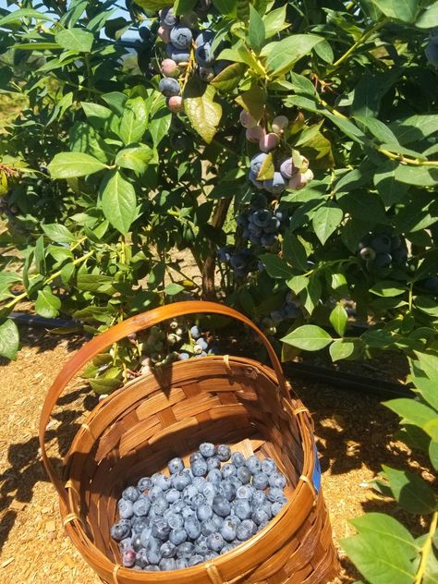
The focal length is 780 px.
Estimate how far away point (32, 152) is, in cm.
85.6
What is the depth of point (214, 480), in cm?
76.9
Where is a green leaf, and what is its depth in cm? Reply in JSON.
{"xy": [386, 531], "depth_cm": 46.2}
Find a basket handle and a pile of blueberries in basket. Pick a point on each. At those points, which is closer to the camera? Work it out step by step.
Basket handle: pixel (122, 334), depth ≈ 60.0 cm
Pile of blueberries in basket: pixel (196, 509), depth ≈ 74.7 cm
Compare the depths: 60.0 < 74.7
Closer: basket handle
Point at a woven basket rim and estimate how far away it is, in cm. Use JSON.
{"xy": [242, 547], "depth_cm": 57.1}
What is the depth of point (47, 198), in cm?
88.6
